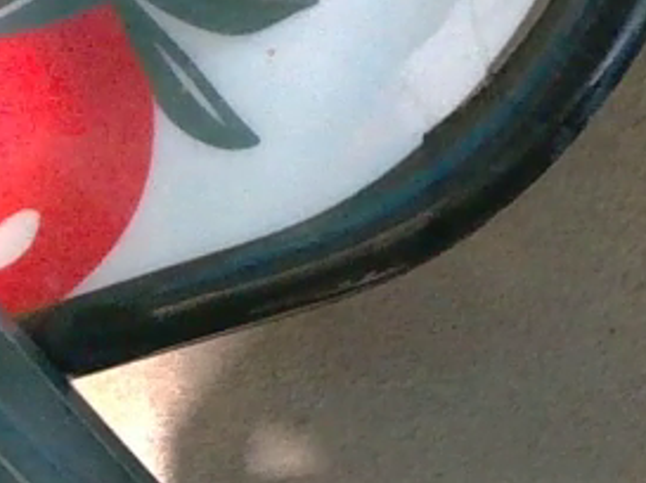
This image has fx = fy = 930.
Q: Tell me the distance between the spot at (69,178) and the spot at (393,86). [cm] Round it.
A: 3
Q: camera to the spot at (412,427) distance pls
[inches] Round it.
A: 4
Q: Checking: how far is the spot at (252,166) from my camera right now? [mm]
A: 83
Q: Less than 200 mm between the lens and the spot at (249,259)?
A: yes
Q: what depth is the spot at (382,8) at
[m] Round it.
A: 0.08
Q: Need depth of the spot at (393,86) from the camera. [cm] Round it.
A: 8
